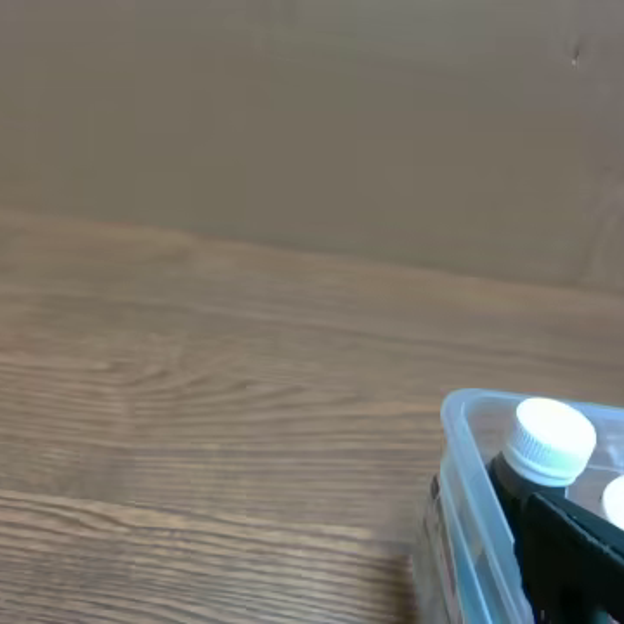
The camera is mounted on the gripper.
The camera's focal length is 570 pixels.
How far is it, along the gripper's heading, from the fingertips to the white cap seen at column 552, row 441 in mm? Leave out the unit. -> 95
Would the tool's pointing direction hit within 51 millimetres of the white cap seen at column 552, row 441? -> no
